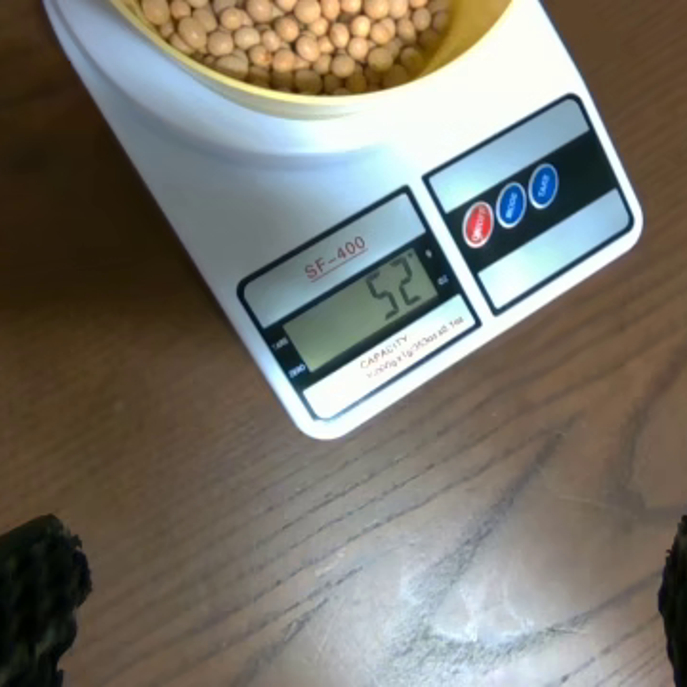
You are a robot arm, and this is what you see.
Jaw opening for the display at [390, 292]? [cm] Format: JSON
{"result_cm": 1.9}
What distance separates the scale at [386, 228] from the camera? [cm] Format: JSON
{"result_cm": 21.0}
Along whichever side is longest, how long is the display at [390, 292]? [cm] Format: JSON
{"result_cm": 5.2}
